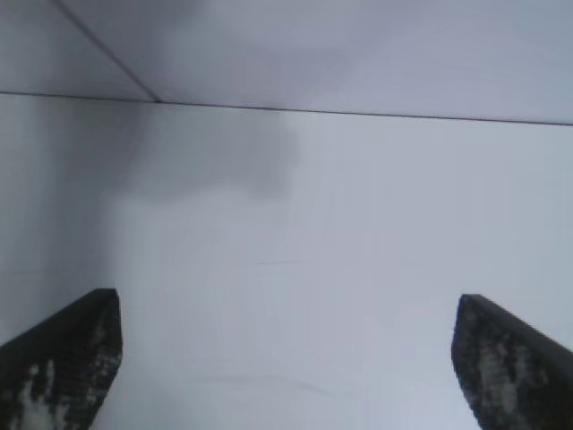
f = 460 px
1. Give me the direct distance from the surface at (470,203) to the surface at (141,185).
Close to 0.219 m.
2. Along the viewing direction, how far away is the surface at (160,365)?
Close to 0.296 m.
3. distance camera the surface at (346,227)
Close to 0.302 m.
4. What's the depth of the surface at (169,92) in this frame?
Close to 0.302 m.
